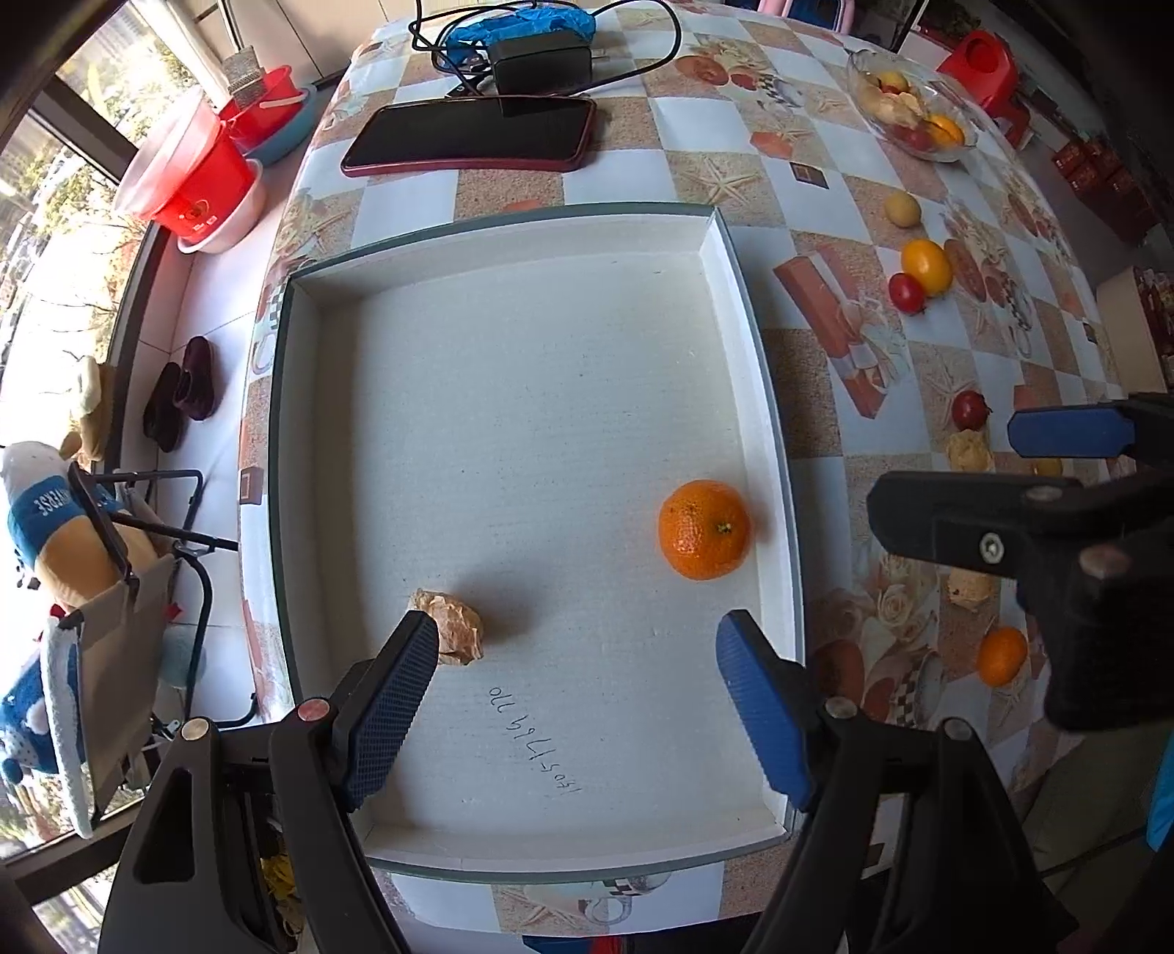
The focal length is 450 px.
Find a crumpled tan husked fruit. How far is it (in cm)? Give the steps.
Location: (454, 627)
Edges: (429, 590), (473, 661)
Apparent size = √((473 - 429)² + (661 - 590)²) = 84 px
Physical size ≈ 3.1 cm
Distance = focal length × physical size / apparent size = 450 × 3.1 / 84 = 16.6 cm
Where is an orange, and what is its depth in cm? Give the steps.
Location: (705, 528)
Edges: (700, 480), (709, 579)
Apparent size = √((709 - 700)² + (579 - 480)²) = 99 px
Physical size ≈ 3.6 cm
Distance = focal length × physical size / apparent size = 450 × 3.6 / 99 = 16.4 cm
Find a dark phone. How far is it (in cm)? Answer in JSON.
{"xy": [470, 136], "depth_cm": 19.8}
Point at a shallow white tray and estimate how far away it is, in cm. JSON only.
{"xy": [742, 307], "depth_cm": 15.9}
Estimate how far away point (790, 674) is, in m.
0.08
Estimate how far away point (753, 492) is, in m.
0.18
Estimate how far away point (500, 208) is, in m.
0.20
